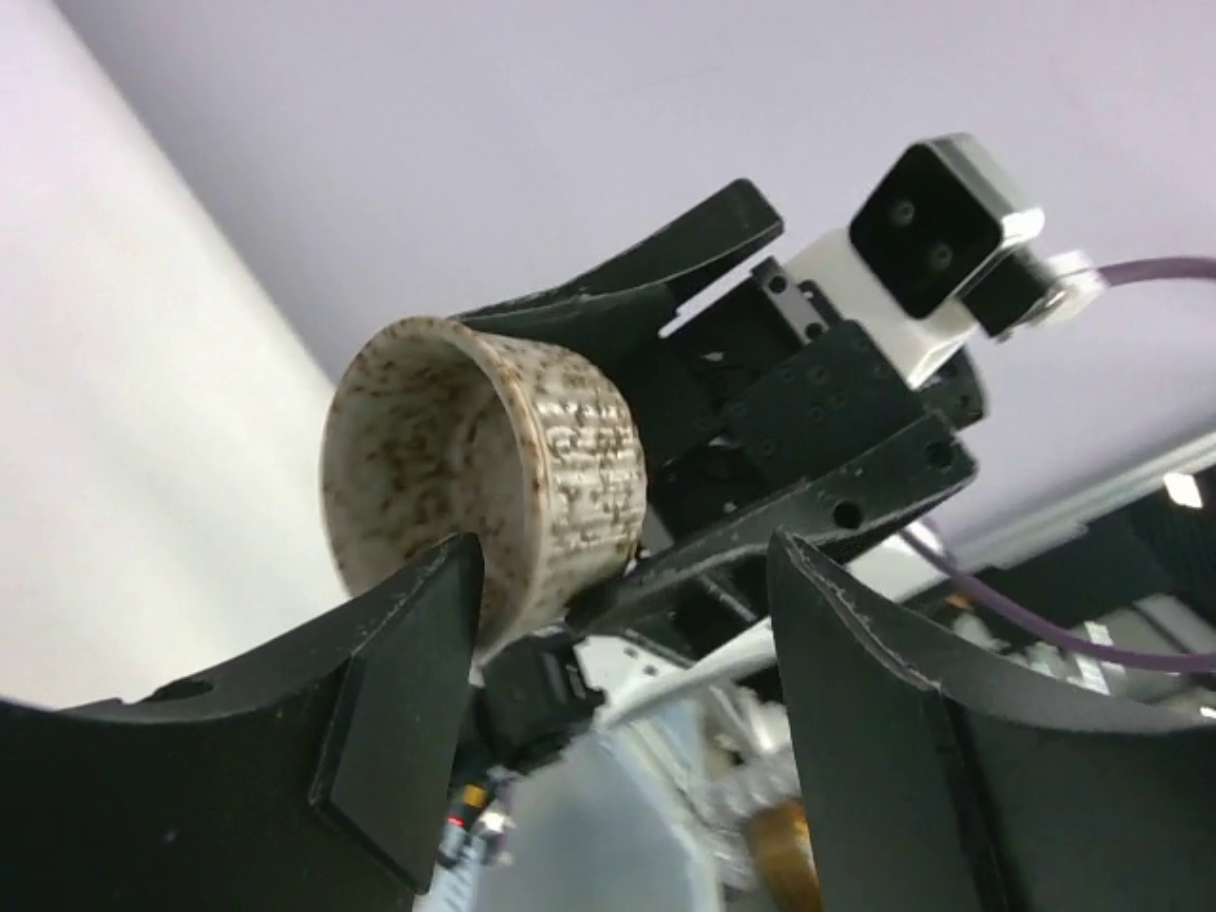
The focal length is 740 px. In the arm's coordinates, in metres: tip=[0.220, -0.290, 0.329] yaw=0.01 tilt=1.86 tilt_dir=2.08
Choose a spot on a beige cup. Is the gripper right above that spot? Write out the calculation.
Beige cup: pixel (496, 437)
Going straight down, the gripper lands at: (622, 552)
Gap right in the picture ≈ -0.029 m
Gap up in the picture ≈ 0.034 m
Picture right, in the arm's axes = (cos(yaw), sin(yaw)) = (cos(0.01), sin(0.01)) = (1.000, 0.010)
Picture up, in the arm's axes = (-sin(yaw), cos(yaw)) = (-0.010, 1.000)
Move = gap right · picture right + gap up · picture up = -0.029 · (1.000, 0.010) + 0.034 · (-0.010, 1.000) = (-0.029, 0.034) m
Target = tip + move = (0.220, -0.290) + (-0.029, 0.034) = (0.191, -0.256) m
Distance to move = √((-0.029)² + 0.034²) = 0.045 m
Lined up (within 0.02 m)? 0.045 ≥ 0.02, so no
